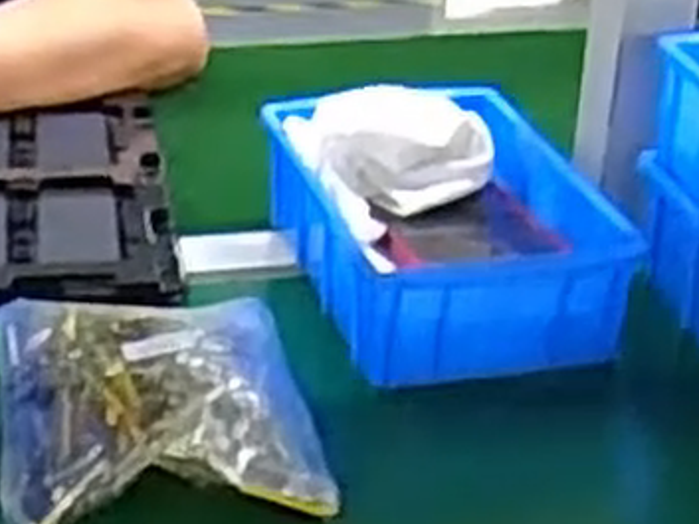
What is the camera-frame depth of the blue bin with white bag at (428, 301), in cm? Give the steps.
Edge pixels: (277, 229), (636, 229)
Actual span across the view: about 18.5 cm
Apparent span = 636 - 277 = 359 px
Focal length: about 1560 px
Distance from the camera = focal length * actual span / apparent span = 1560 * 18.5 / 359 = 80.4 cm
